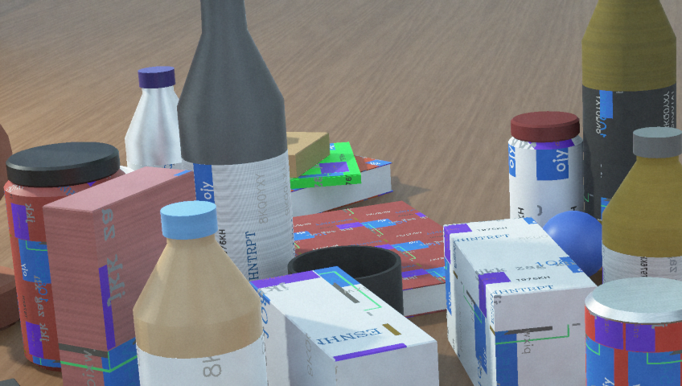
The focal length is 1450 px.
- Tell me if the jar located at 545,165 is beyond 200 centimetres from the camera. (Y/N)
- N
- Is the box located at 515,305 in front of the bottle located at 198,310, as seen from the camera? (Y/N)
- N
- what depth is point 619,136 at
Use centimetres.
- 116.8 centimetres
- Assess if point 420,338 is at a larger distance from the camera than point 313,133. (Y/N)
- N
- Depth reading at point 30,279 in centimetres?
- 103.1 centimetres
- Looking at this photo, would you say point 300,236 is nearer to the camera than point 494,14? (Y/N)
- Y
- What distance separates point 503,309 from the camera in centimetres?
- 89.0 centimetres
